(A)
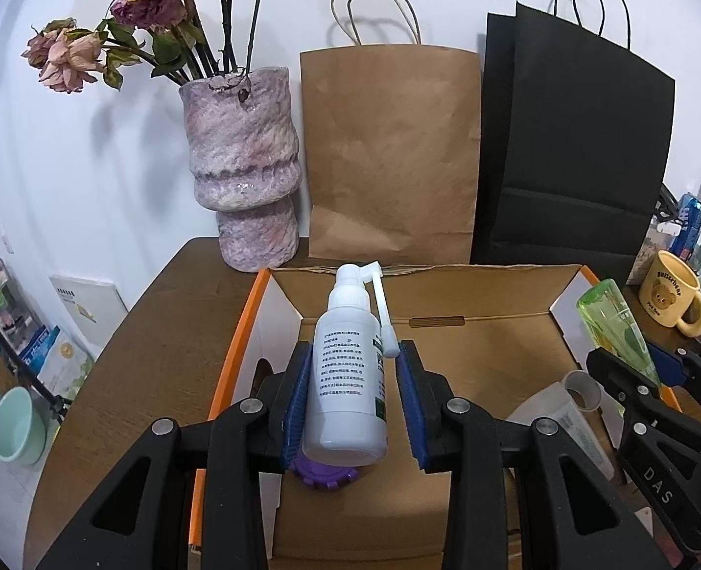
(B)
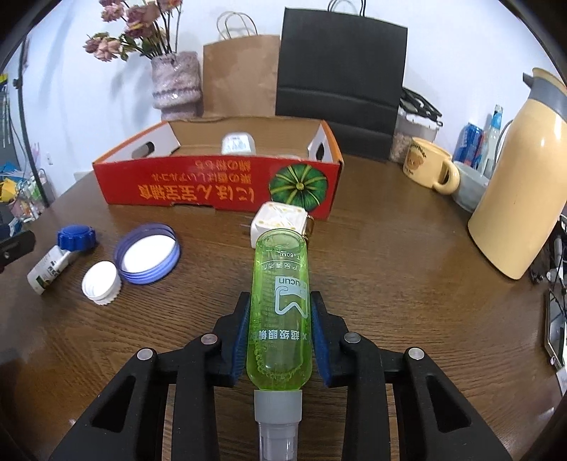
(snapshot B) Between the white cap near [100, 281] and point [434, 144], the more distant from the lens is point [434, 144].
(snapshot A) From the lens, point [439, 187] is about 12.3 inches away.
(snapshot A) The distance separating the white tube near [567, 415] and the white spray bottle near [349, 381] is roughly 5.7 inches.
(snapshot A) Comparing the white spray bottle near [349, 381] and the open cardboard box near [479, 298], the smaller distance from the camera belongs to the white spray bottle.
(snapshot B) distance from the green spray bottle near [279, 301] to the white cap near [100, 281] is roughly 6.3 inches
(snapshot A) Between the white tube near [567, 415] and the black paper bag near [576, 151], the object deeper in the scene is the black paper bag.
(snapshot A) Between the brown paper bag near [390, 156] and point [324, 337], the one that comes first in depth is point [324, 337].
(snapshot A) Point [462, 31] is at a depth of 9.7 inches.
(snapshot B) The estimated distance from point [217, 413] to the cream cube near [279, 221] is 6.0 inches.
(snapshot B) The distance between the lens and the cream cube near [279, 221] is 7.2 inches.
